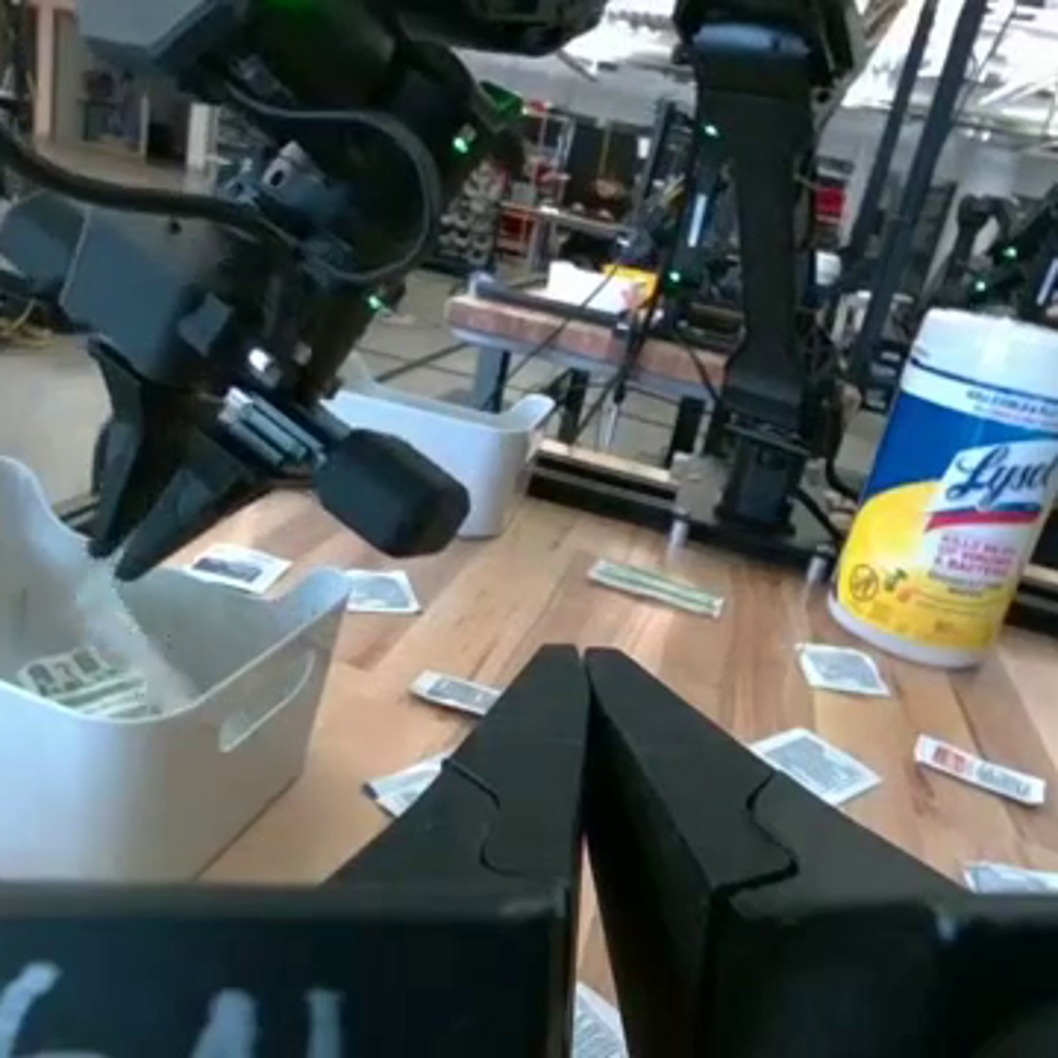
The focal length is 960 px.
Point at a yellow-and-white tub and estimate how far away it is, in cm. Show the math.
Position in the image: (974, 489)
Edges: (904, 655), (1021, 320)
Size in the image = √((1021 − 904)² + (655 − 320)²) = 355 px
True size ≈ 21.8 cm
Distance = focal length × true size / size in the image = 960 × 21.8 / 355 = 59.0 cm
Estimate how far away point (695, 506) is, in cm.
77.0
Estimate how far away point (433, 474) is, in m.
0.32
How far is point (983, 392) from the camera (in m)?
0.56
